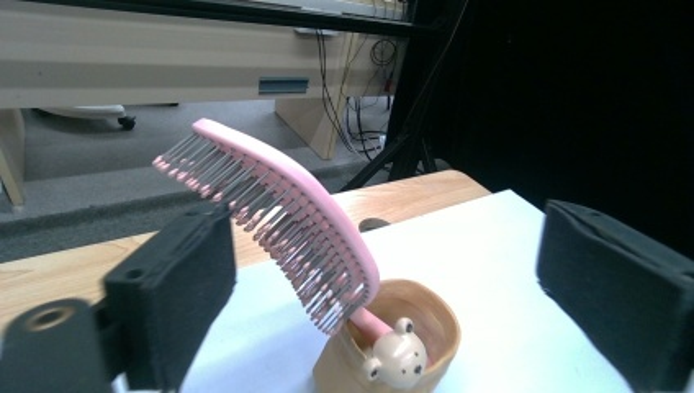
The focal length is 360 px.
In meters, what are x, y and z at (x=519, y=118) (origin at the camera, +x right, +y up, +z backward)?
(0.624, 0.283, -1.282)

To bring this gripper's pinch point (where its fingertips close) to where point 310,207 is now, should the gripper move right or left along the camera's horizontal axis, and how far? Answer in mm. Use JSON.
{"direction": "left", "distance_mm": 24}

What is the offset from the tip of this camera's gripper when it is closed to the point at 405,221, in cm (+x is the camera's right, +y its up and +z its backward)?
(6.1, -2.3, -32.4)

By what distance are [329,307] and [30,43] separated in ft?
4.09

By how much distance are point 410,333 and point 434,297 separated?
64 millimetres

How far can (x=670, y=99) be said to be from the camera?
0.93 metres

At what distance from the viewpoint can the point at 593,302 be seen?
0.07 m

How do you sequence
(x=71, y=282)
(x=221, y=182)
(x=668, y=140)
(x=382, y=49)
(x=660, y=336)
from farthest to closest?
(x=382, y=49)
(x=668, y=140)
(x=71, y=282)
(x=221, y=182)
(x=660, y=336)

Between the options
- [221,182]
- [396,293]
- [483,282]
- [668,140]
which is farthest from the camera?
[668,140]

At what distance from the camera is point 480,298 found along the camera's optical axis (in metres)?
0.36

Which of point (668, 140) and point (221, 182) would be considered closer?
point (221, 182)

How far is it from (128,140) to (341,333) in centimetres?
170.6

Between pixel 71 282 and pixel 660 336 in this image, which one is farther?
pixel 71 282

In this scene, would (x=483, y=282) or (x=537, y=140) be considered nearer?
(x=483, y=282)

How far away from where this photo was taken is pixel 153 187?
1352mm

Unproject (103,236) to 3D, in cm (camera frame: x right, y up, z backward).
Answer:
(-76.9, -12.6, -111.3)

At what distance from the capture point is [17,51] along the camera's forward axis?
0.95 metres

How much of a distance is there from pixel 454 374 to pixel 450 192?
1.049 feet

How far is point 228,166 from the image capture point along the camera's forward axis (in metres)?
0.13

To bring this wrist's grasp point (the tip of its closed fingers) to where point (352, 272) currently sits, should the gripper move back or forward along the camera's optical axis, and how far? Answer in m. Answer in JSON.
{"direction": "forward", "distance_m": 0.042}

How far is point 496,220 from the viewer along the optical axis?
19.04 inches

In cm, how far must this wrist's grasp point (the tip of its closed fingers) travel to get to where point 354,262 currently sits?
4.5

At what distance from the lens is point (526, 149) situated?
128.0 centimetres

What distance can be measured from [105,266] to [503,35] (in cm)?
140.1

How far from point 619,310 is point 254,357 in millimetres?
247

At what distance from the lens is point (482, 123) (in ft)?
4.65

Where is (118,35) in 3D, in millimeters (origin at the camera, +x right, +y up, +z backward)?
(-680, 480, -1047)
